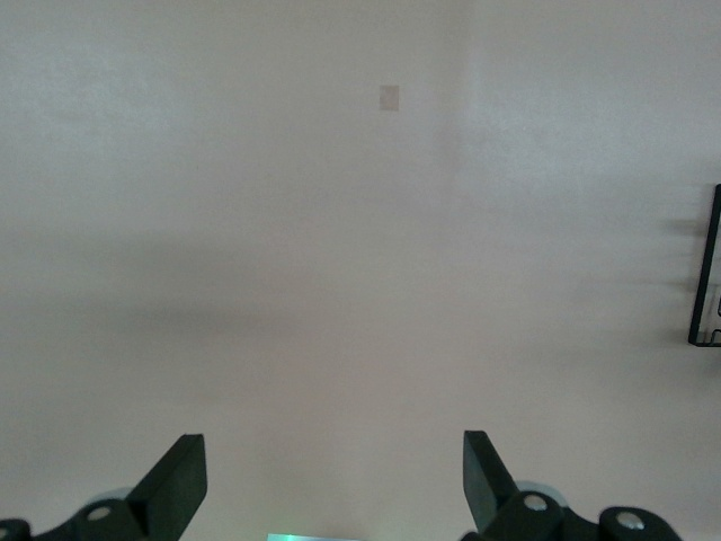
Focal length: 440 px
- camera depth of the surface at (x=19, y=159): 52.9 centimeters
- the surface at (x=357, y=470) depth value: 63.5 centimeters
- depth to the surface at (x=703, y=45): 53.9 centimeters
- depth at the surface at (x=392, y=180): 55.5 centimeters
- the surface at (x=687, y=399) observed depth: 63.6 centimeters
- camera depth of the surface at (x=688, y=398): 63.5 centimeters
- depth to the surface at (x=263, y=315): 58.3 centimeters
